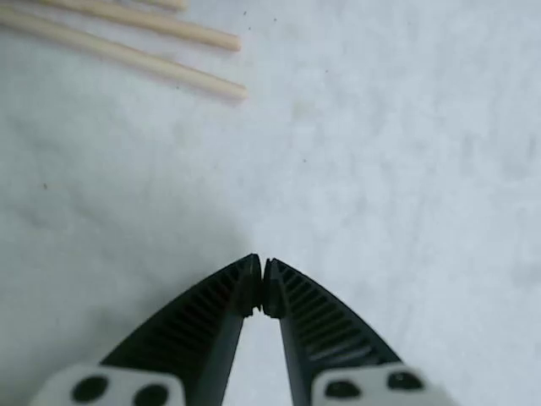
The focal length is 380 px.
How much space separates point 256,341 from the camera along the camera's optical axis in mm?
153

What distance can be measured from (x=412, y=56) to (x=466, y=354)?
14.3 centimetres

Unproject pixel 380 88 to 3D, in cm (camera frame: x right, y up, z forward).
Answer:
(4.8, 5.4, 18.1)

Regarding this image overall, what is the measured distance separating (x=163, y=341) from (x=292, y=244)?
8.1cm

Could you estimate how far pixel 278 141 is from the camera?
0.17 meters

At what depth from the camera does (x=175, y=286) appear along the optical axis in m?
0.15

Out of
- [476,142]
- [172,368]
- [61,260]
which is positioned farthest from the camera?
[476,142]

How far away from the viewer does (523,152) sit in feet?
0.66

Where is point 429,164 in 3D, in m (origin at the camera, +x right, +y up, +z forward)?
(0.073, 0.019, 0.185)

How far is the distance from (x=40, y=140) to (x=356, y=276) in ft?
0.45

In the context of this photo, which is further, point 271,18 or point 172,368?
point 271,18

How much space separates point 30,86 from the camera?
0.468ft

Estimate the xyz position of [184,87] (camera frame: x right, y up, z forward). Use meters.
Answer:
(-0.039, 0.048, 0.157)

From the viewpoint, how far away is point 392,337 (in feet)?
0.56

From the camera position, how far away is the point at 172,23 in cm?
15.6

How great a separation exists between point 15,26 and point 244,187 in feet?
0.34

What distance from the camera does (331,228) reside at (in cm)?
16.9

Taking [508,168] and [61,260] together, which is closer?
[61,260]

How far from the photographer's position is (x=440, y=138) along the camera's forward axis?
18.8 cm

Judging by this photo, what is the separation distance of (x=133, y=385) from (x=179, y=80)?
0.392 ft

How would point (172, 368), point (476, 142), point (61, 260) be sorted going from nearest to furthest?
point (172, 368)
point (61, 260)
point (476, 142)

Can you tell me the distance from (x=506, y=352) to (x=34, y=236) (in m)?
0.21

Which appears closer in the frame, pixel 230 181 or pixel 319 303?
pixel 319 303
